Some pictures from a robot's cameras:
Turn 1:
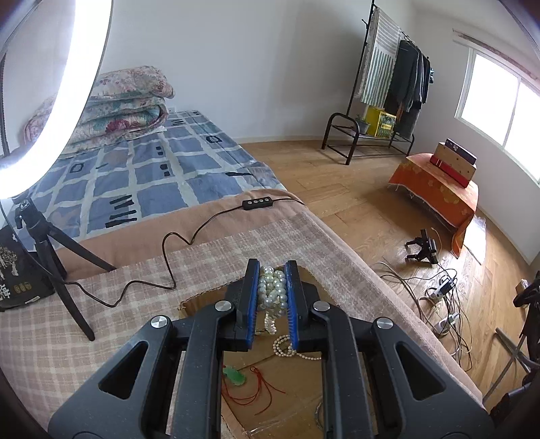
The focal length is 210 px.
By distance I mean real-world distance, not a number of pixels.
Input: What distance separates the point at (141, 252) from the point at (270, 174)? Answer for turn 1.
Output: 41.6 cm
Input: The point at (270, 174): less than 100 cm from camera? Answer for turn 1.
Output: yes
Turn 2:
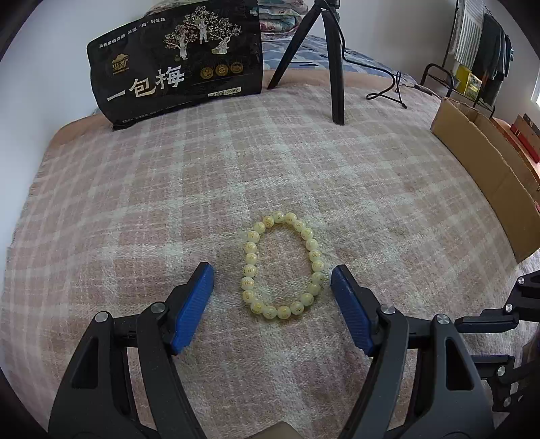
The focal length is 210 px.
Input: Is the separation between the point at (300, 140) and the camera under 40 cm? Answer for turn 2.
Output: yes
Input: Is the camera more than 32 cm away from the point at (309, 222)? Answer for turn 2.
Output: no
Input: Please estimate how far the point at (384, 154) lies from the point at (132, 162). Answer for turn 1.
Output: 240.6 cm
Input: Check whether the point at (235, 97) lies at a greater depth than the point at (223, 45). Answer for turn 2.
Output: yes
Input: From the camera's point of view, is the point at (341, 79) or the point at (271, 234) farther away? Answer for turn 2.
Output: the point at (341, 79)
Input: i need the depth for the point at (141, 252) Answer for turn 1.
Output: 30.7 cm
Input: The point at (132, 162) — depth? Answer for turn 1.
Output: 57.4 cm
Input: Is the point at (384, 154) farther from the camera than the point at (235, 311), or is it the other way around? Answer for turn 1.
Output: the point at (384, 154)
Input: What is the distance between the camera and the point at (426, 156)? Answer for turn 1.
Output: 138.8 cm
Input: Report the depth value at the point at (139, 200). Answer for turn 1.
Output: 43.3 cm
